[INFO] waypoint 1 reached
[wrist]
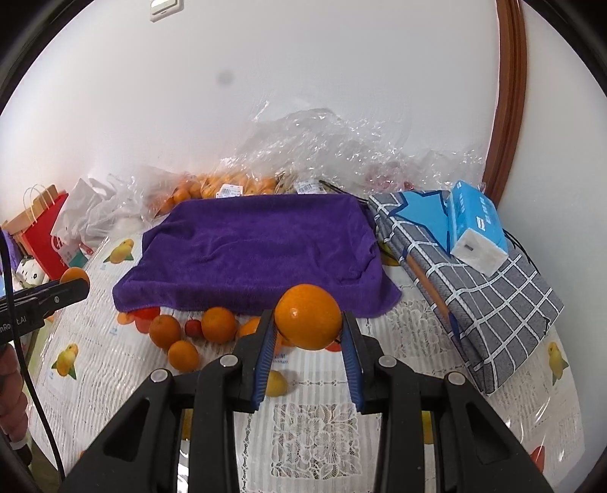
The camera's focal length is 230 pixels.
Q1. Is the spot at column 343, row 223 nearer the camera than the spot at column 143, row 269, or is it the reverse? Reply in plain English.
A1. The spot at column 143, row 269 is closest.

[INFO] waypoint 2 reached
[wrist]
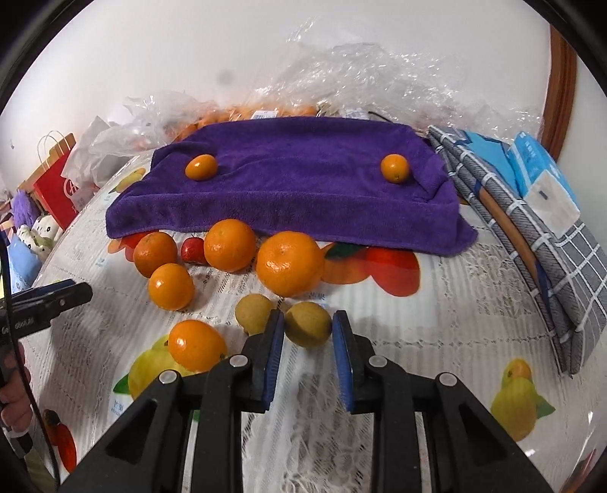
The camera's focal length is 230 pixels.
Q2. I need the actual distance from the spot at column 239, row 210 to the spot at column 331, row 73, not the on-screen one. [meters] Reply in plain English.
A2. That's roughly 0.354 m.

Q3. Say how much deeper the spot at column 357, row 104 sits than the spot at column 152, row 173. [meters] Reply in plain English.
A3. Around 0.096 m, I think.

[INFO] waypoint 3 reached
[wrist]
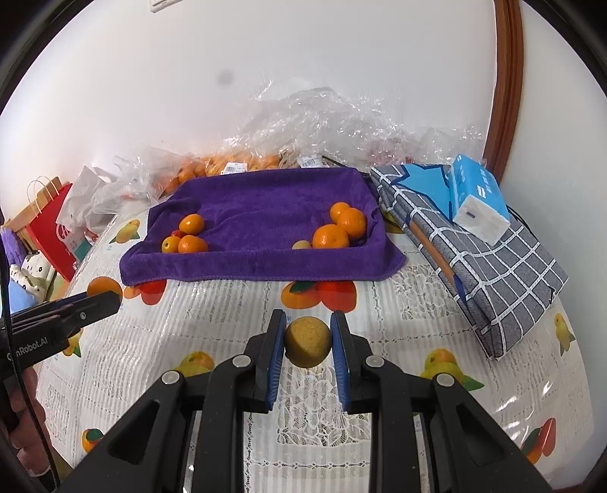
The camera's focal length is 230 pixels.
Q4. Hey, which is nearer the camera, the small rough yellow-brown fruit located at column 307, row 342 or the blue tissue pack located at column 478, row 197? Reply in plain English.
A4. Should be the small rough yellow-brown fruit.

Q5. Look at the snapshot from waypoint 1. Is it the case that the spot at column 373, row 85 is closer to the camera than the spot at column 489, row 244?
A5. nope

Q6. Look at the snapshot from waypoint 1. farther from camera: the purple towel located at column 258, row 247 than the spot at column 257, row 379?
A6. yep

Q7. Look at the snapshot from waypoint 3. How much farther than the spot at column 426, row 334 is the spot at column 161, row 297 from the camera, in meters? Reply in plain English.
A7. It's 0.047 m deeper.

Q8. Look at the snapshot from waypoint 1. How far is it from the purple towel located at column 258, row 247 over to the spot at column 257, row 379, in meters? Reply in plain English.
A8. Somewhere around 0.282 m.

